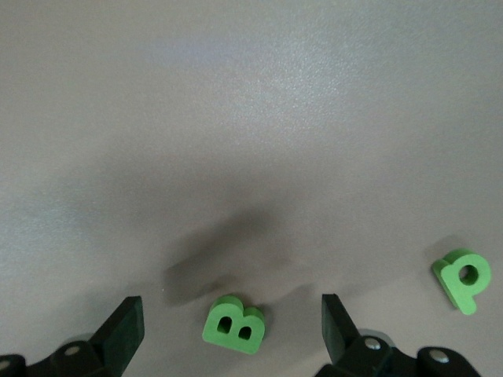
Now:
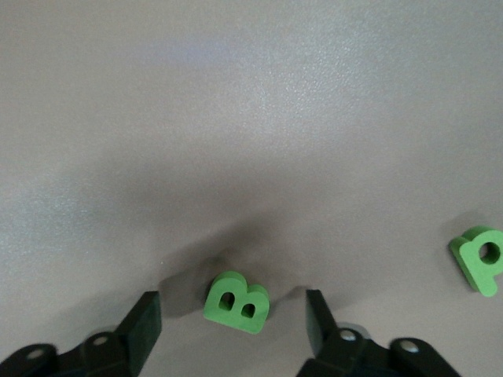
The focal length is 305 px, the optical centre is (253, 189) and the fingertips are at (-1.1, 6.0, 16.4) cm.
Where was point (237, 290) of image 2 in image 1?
[234, 314]
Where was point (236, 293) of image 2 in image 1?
[234, 317]
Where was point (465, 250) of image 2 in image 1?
[446, 272]
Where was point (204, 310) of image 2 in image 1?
[204, 331]
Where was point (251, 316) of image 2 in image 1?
[248, 338]
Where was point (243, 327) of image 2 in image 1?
[240, 348]
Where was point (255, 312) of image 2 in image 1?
[251, 335]
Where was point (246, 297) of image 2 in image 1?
[242, 320]
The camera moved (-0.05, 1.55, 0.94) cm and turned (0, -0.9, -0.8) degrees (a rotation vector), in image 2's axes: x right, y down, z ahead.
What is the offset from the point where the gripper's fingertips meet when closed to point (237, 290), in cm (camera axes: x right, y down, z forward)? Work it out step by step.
Match in image 1: (234, 314)
Lens distortion: small
Without the rotation = (234, 314) rotated by (0, 0.9, 0.8) degrees = (237, 314)
Disparity in y = 314 - 290 = 24 px
Pixels from centre = 314 - 189 = 125 px
Depth = (focal length · move down - pixels from centre · move ahead) / disparity = (305 · 1.55 - 125 · 0.94) / 24 = (472.75 - 117.5) / 24 = 355.25 / 24 = 14.8 cm
Right of the camera = (x - centre x) · depth / focal length = (237 - 253) · 14.8 / 305 = -0.8 cm
Down from the camera = (y - centre y) · depth / focal length = (290 - 189) · 14.8 / 305 = 4.9 cm
From the fingertips = (right, down, depth) - fingertips = (-0.8, 4.9, 14.8) - (-1.1, 6.0, 16.4) = (0.3, -1.1, -1.6) cm
Is that point where the fingertips would close? maybe
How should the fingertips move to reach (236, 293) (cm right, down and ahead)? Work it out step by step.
Match in image 1: (234, 317)
Lens distortion: small
Without the rotation = (234, 317) rotated by (0, 0.9, 0.8) degrees = (237, 317)
Disparity in y = 317 - 293 = 24 px
Pixels from centre = 317 - 189 = 128 px
Depth = (focal length · move down - pixels from centre · move ahead) / disparity = (305 · 1.55 - 128 · 0.94) / 24 = (472.75 - 120.32) / 24 = 352.43 / 24 = 14.7 cm
Right of the camera = (x - centre x) · depth / focal length = (236 - 253) · 14.7 / 305 = -0.8 cm
Down from the camera = (y - centre y) · depth / focal length = (293 - 189) · 14.7 / 305 = 5.0 cm
From the fingertips = (right, down, depth) - fingertips = (-0.8, 5.0, 14.7) - (-1.1, 6.0, 16.4) = (0.3, -1.0, -1.7) cm
Is that point where the fingertips would close? maybe
